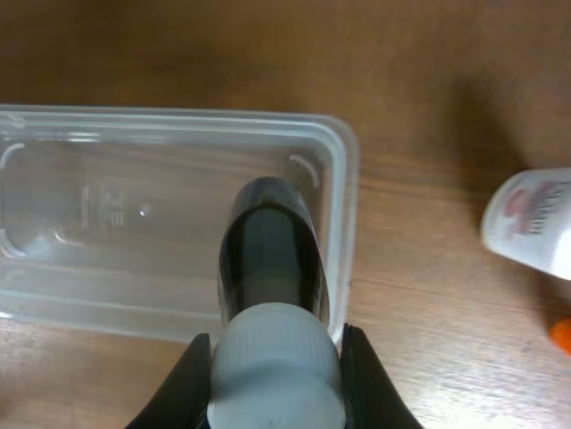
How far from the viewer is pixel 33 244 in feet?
1.09

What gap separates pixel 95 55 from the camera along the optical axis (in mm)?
312

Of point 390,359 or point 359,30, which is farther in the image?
point 390,359

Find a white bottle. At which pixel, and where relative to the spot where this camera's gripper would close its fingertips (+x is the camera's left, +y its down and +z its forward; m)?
(565, 224), offset (-0.153, -0.029, 0.117)

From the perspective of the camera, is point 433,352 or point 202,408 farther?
point 433,352

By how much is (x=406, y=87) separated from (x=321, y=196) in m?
0.10

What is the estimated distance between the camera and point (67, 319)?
33.6 centimetres

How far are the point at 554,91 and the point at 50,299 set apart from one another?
44.3 cm

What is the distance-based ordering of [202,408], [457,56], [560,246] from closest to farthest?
[202,408], [560,246], [457,56]

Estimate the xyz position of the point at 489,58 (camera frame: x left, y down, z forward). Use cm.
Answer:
(-14.8, -11.4, 29.3)

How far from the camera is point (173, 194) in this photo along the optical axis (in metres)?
0.32

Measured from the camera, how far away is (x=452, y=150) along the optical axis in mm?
300

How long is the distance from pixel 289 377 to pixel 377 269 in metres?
0.25

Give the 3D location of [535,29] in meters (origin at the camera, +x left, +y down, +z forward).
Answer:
(-0.178, -0.132, 0.289)

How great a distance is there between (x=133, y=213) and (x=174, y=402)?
280 millimetres

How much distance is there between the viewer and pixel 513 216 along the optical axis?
261mm

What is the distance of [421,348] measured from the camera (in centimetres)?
31.5

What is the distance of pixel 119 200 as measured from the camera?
321mm

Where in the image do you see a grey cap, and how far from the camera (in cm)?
[276, 367], 7.5 cm
